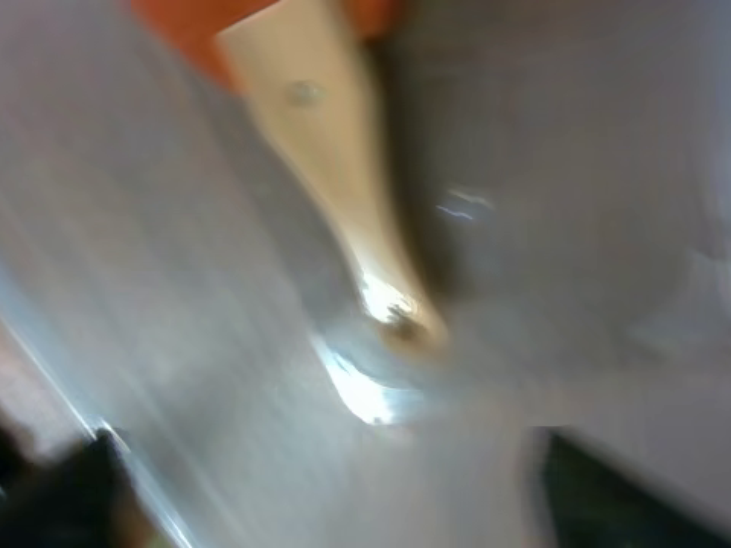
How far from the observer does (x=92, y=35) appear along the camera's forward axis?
16.6cm

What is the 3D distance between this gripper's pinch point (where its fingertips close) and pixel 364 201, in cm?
8.0

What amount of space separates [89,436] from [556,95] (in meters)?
0.291

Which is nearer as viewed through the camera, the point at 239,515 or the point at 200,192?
the point at 200,192

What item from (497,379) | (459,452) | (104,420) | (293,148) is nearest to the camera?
(293,148)

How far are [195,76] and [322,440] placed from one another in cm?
17.0

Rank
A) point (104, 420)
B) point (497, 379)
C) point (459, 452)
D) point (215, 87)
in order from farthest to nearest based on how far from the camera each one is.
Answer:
point (104, 420) → point (459, 452) → point (497, 379) → point (215, 87)

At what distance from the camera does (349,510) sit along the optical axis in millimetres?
259

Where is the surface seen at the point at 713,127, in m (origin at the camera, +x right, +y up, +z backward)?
(0.099, 0.042, -0.150)

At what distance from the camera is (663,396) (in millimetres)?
194

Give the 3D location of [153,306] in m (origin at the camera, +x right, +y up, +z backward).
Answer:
(-0.098, -0.015, -0.219)

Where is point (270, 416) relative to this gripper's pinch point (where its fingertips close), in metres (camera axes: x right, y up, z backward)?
(-0.038, -0.035, -0.143)

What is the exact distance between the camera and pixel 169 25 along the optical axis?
131 millimetres

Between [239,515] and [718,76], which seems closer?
[718,76]

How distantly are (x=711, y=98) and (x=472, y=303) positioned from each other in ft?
0.307

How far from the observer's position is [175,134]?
178 millimetres

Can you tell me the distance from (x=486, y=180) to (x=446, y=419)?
107mm

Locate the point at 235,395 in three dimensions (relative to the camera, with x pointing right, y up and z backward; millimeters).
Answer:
(-63, -59, -235)

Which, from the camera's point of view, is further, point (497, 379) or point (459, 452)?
point (459, 452)

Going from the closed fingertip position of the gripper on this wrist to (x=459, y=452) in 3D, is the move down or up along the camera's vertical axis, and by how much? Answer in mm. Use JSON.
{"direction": "down", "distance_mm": 45}

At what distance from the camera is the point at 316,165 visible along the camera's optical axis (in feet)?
0.478

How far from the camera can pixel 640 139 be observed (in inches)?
6.07

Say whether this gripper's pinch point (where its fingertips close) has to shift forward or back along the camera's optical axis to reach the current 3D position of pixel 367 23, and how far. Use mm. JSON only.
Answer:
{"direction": "forward", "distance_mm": 31}

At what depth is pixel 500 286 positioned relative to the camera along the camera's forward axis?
185 millimetres

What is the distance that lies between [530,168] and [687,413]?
0.374 ft

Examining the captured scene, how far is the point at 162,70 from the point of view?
6.63 inches

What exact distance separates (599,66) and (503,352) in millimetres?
104
